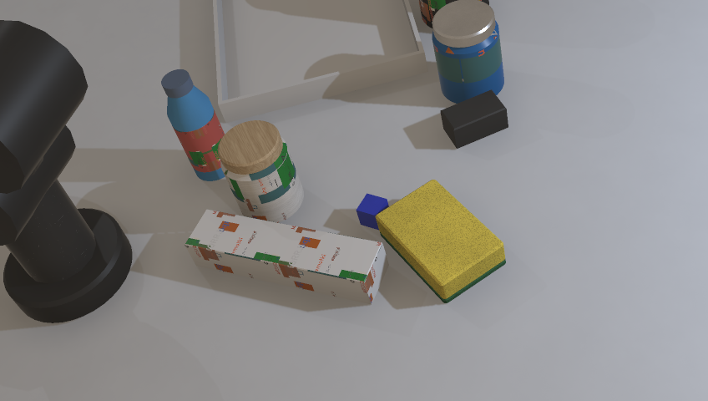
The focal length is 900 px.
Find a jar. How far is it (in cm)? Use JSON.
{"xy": [260, 171], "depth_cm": 88.4}
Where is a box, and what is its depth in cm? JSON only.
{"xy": [289, 256], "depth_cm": 86.0}
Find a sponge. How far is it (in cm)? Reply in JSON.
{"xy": [441, 241], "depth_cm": 84.2}
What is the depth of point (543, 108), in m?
0.972
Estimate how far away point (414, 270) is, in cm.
85.9
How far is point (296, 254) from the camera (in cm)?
86.0
